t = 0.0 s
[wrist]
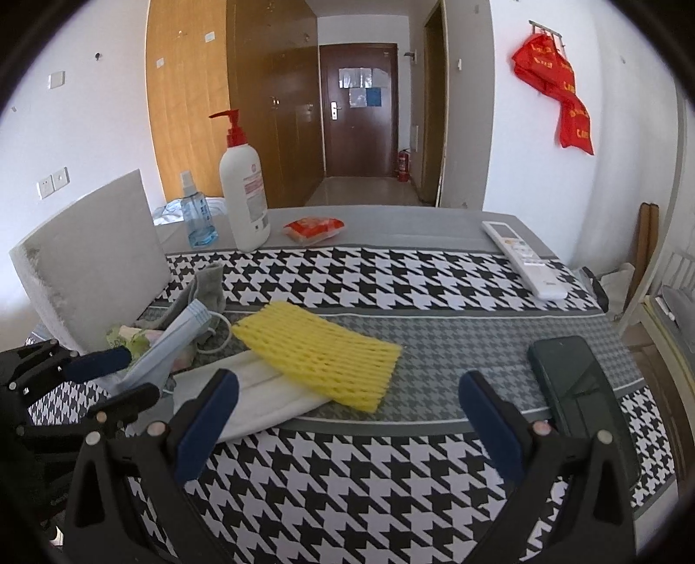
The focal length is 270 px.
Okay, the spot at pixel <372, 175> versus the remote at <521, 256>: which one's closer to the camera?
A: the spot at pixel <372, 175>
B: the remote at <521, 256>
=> B
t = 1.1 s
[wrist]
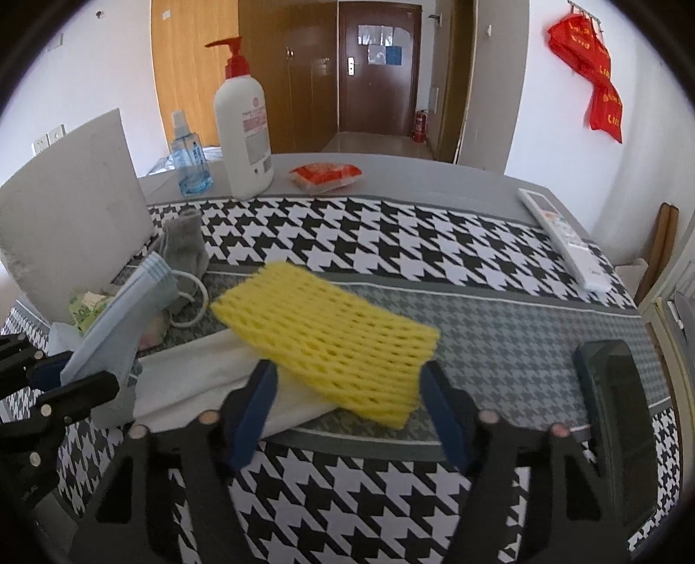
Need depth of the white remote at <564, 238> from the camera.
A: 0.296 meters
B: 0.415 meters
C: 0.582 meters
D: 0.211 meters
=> D
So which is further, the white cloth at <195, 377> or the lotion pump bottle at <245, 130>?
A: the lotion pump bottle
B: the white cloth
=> A
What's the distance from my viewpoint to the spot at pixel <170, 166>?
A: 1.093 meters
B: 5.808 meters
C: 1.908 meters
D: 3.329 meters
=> A
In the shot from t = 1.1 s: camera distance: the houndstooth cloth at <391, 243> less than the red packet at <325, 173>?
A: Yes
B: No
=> A
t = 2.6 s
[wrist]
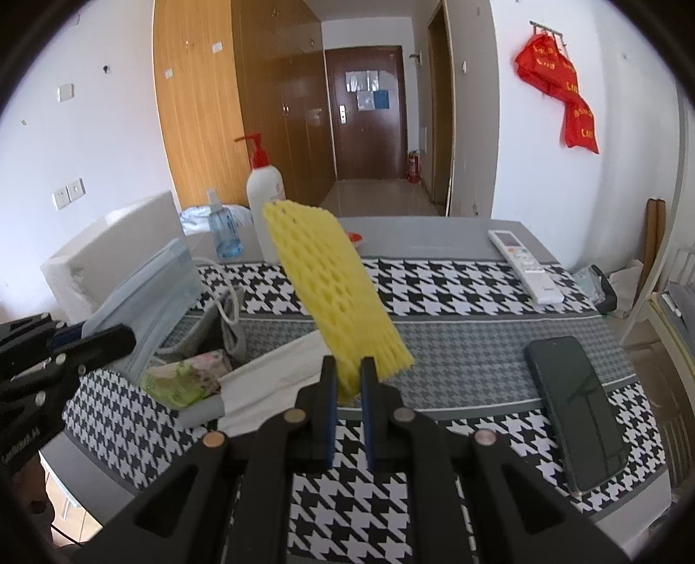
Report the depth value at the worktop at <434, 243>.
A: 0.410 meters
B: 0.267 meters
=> A
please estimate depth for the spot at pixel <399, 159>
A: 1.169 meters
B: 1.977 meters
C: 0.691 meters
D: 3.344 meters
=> D
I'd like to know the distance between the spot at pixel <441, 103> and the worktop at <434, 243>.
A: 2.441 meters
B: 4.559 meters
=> A
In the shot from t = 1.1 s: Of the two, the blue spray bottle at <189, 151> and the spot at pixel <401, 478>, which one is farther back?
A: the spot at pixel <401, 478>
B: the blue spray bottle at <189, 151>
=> B
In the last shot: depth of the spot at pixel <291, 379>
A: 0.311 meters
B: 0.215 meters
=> B
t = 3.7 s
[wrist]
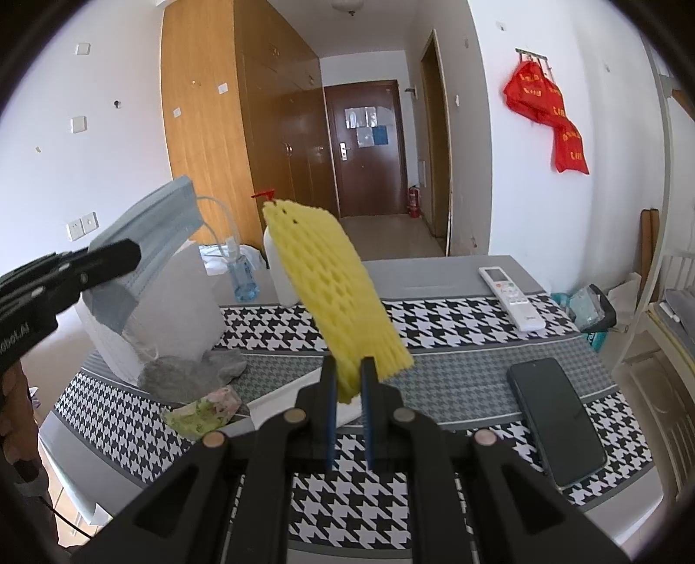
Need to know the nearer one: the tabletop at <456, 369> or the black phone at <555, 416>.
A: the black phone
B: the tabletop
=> A
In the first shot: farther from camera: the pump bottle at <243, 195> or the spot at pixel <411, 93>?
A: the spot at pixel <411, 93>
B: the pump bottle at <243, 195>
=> A
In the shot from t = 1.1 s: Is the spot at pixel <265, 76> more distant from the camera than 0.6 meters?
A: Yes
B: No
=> A
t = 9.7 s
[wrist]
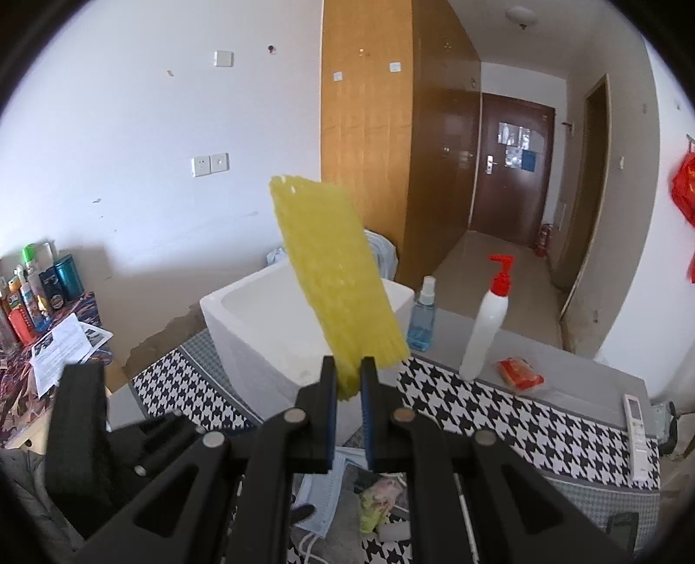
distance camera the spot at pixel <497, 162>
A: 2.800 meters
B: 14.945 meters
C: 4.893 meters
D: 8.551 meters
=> A
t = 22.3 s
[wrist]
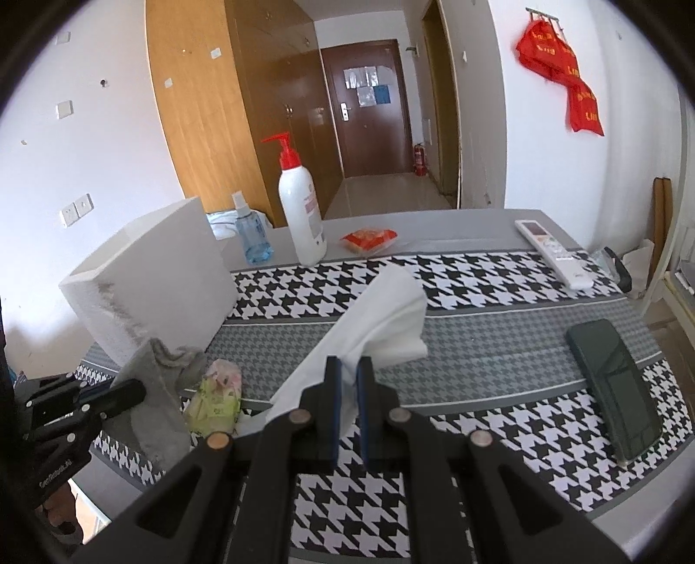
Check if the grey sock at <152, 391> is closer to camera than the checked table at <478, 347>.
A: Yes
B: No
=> A
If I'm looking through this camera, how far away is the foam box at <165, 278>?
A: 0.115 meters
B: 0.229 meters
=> B
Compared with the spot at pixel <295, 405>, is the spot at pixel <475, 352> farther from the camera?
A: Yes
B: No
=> A
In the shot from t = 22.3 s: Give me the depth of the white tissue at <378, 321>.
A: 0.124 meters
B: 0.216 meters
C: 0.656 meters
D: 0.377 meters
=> A
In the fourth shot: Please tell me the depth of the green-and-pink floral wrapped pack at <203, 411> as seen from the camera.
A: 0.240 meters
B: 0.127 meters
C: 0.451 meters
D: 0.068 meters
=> A
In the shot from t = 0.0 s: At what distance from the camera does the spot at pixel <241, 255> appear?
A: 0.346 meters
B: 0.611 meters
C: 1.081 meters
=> A
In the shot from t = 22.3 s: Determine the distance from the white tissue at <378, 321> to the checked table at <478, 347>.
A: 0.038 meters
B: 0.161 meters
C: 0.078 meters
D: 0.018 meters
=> B
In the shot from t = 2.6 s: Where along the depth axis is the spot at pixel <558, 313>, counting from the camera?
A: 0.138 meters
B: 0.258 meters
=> B
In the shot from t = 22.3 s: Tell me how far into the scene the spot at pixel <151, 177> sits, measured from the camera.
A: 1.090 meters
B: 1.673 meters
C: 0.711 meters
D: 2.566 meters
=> A
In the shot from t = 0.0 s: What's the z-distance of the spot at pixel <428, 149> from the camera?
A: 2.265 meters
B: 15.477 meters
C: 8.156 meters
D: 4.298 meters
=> A
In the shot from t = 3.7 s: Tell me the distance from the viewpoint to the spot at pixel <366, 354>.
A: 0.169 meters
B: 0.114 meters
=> B
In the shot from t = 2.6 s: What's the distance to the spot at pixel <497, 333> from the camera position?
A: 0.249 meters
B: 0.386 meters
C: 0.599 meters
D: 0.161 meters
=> A
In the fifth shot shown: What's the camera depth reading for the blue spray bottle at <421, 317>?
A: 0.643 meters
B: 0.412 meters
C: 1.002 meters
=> B
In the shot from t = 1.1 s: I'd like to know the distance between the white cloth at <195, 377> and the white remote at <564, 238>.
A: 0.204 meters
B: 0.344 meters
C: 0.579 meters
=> B
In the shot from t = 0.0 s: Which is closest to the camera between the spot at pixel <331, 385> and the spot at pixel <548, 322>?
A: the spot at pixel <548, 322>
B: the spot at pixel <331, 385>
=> B
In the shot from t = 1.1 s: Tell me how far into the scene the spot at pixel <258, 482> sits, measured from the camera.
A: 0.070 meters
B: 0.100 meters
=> B
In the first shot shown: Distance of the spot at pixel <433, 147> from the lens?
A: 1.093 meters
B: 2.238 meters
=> B
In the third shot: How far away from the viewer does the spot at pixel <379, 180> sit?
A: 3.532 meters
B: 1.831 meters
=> A
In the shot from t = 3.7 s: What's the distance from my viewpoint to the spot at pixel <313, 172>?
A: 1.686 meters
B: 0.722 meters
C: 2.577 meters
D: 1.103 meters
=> C
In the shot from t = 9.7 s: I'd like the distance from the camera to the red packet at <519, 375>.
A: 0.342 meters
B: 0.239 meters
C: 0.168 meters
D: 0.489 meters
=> A
